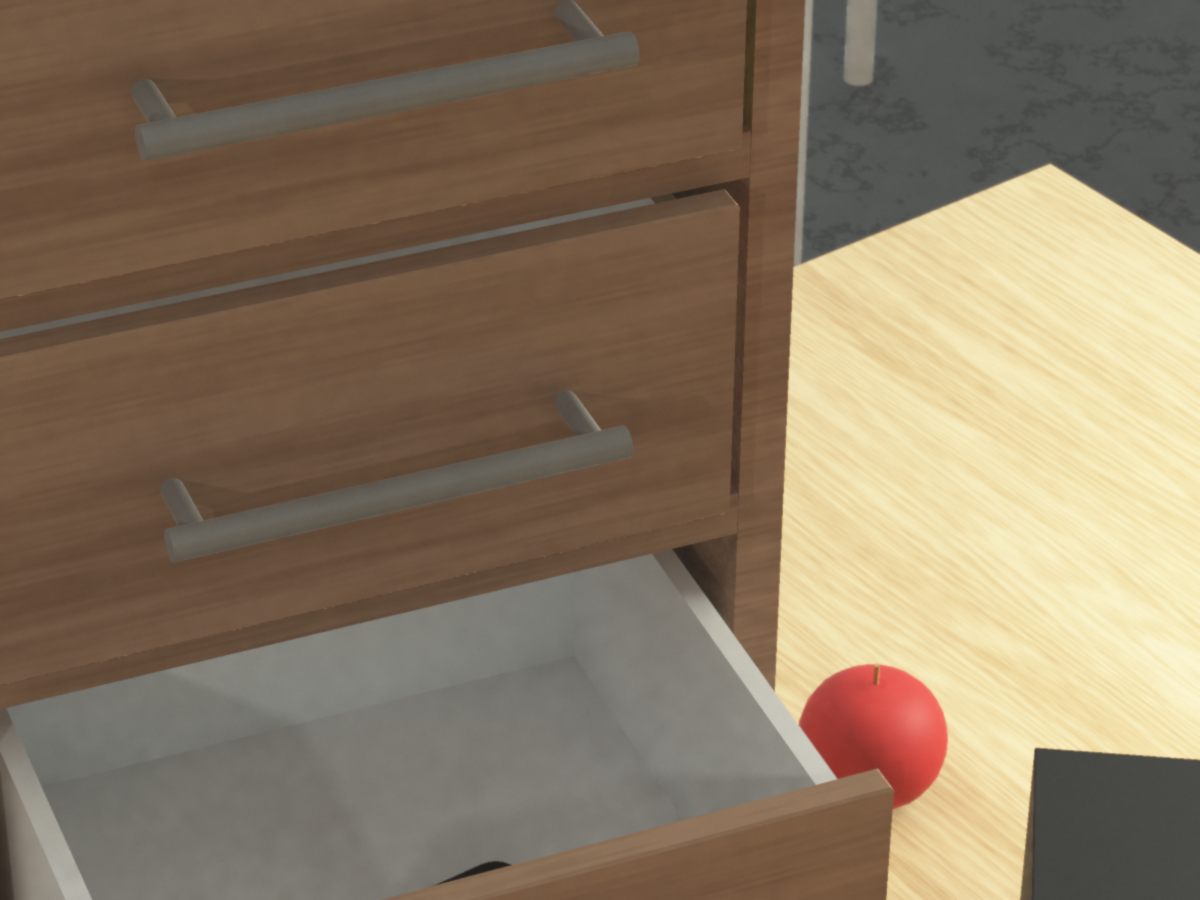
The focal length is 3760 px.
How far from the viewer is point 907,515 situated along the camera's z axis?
6.098ft

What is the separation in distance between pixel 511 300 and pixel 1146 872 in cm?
42.3

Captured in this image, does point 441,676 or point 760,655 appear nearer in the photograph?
point 760,655

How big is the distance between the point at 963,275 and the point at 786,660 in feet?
1.172

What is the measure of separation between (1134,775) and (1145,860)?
0.053 meters

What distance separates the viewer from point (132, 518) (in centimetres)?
122.2

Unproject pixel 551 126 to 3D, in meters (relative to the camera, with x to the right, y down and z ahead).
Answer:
(-0.016, -0.103, 1.203)

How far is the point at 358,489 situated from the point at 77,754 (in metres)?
0.261

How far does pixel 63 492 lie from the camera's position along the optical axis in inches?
47.48

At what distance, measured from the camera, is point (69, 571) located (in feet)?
4.015

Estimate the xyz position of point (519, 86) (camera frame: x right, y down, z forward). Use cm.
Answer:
(-2.5, -11.1, 114.7)

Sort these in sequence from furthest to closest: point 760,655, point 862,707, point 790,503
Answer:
point 790,503 > point 862,707 > point 760,655

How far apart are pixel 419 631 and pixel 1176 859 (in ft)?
1.047

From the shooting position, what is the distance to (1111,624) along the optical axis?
5.864 ft

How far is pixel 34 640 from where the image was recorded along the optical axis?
1.233 metres

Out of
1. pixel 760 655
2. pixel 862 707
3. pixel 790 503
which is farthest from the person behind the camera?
pixel 790 503

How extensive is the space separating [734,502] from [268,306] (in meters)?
0.216

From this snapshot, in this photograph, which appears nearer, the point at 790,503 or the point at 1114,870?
the point at 1114,870

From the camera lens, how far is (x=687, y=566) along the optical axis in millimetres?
1401

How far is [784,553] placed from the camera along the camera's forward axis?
1.832m

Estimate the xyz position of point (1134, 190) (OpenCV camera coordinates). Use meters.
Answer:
(0.488, -0.237, 3.432)

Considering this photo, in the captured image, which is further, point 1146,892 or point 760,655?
point 1146,892

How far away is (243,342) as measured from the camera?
120.2cm
